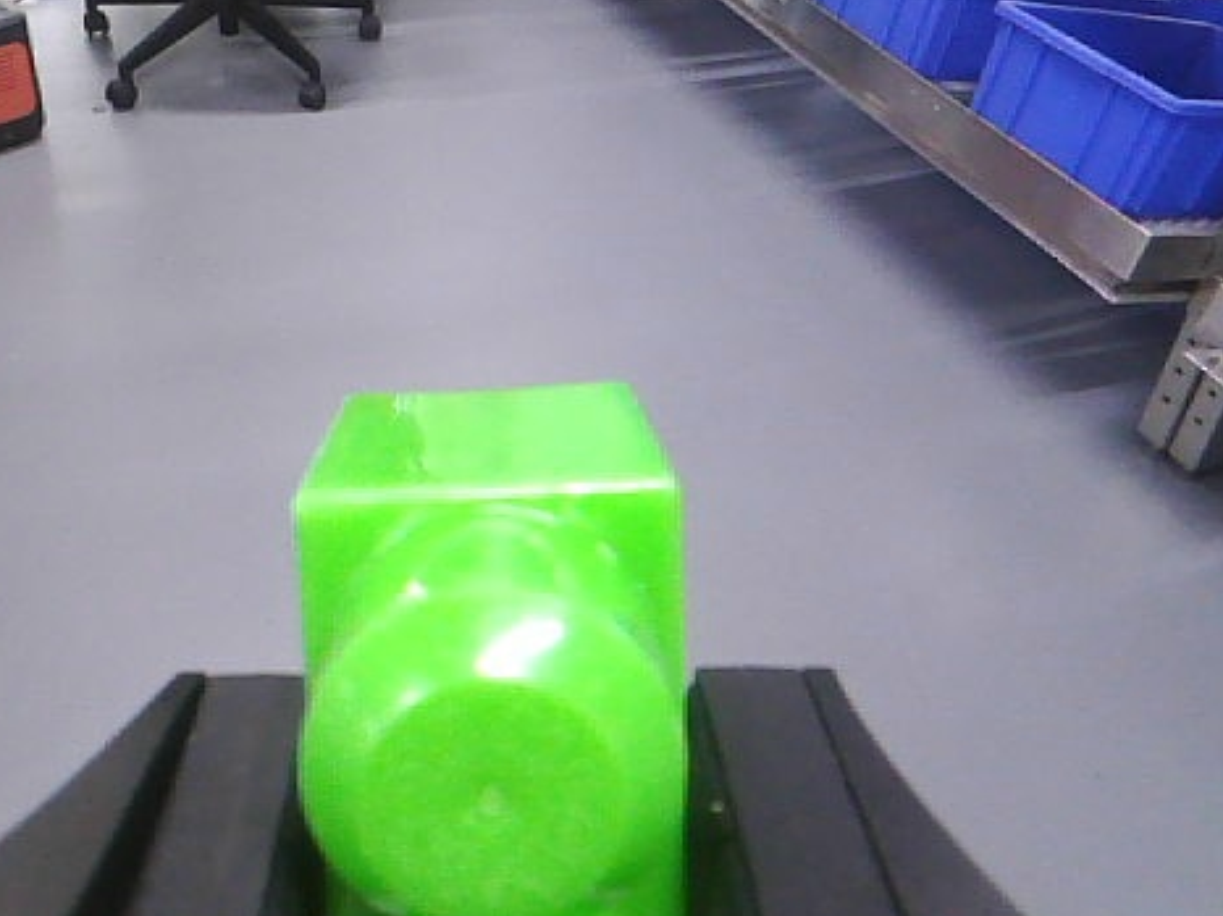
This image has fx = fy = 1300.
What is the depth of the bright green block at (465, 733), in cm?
9.1
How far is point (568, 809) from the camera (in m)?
0.088
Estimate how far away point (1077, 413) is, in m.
1.871
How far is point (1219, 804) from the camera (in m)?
1.374
